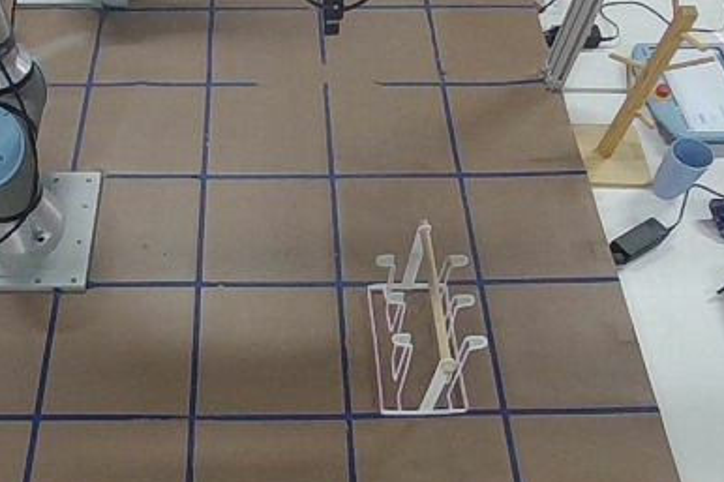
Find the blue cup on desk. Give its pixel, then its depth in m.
(685, 160), 1.304 m
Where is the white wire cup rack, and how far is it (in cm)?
(421, 353), 111.0 cm
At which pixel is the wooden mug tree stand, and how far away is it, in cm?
(621, 150), 140.3 cm
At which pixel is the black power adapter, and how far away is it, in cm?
(636, 241), 128.4 cm
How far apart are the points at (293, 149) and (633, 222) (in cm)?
67.4
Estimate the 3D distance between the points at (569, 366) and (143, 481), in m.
0.688
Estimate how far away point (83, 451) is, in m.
1.039
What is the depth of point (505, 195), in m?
1.272
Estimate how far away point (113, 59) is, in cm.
145.9
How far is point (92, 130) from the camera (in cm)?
135.4
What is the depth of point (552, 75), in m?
1.378
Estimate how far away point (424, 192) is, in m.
1.276
